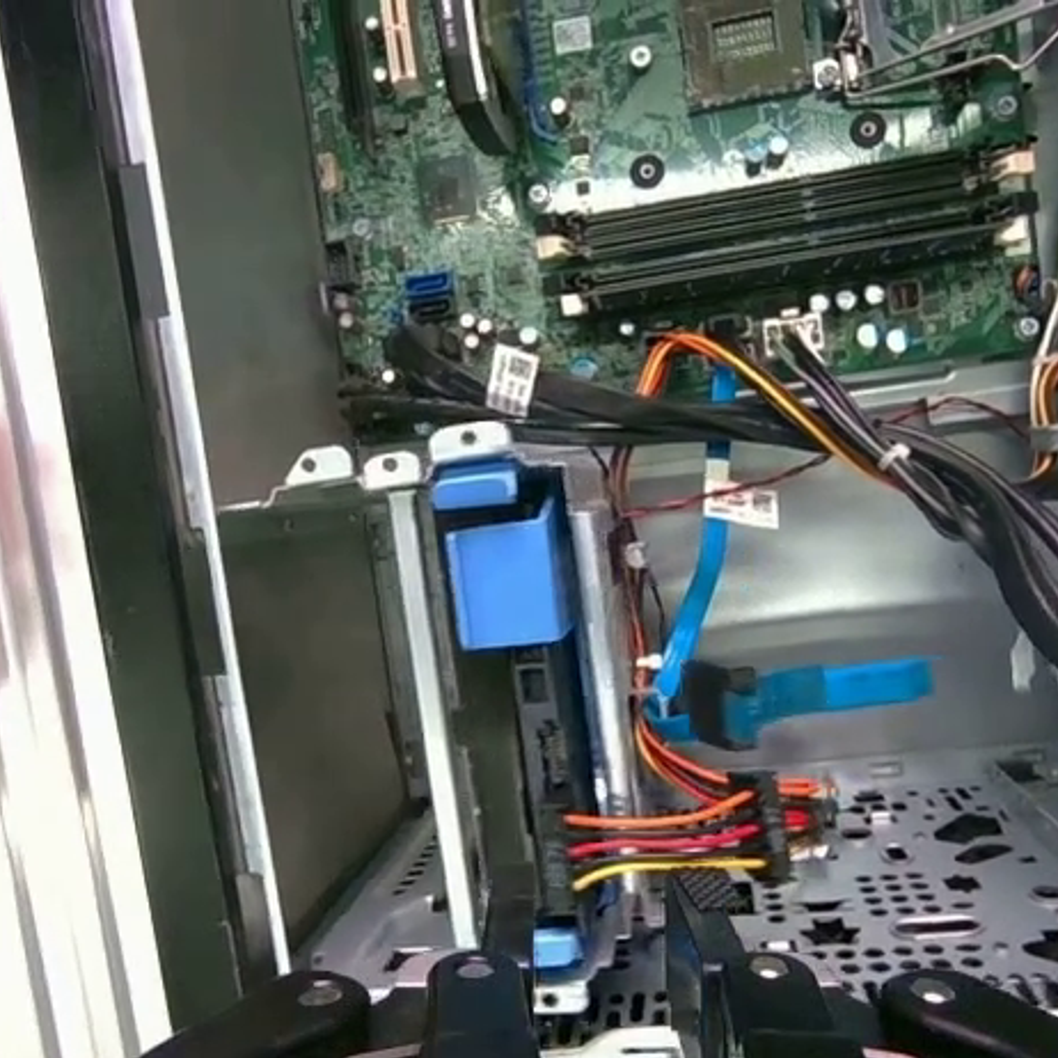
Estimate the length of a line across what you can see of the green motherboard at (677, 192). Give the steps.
Physical size ≈ 24.2 cm
Edge pixels: (319, 192), (1029, 192)
Size in the image = 1029 - 319 = 710 px
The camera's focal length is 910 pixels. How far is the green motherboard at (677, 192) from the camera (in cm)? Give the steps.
Distance from the camera = focal length · physical size / size in the image = 910 · 24.2 / 710 = 31.0 cm
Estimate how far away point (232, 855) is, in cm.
19.6
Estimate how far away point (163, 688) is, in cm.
18.9
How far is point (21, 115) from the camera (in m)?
0.18
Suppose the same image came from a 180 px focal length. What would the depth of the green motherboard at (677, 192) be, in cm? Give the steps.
Distance from the camera = focal length · physical size / size in the image = 180 · 24.2 / 710 = 6.1 cm
